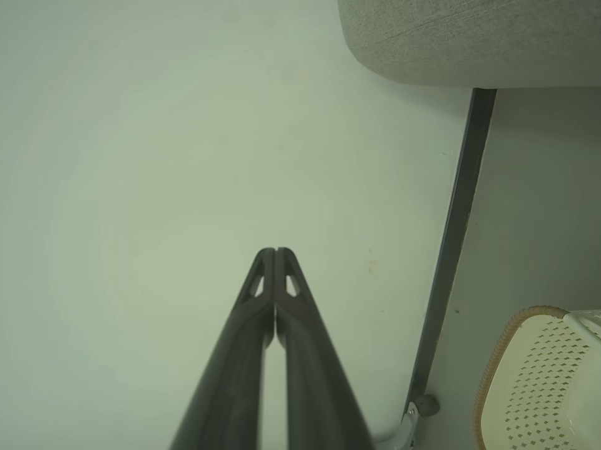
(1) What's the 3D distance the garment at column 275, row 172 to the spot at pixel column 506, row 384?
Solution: The camera can't see the garment from here.
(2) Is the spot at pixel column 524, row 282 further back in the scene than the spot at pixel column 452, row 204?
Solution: Nope
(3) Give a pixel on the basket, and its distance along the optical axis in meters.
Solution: column 563, row 380, 0.440 m
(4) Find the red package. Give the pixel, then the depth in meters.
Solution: I don't see a red package.
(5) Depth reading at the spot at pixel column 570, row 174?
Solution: Maybe 0.448 m.
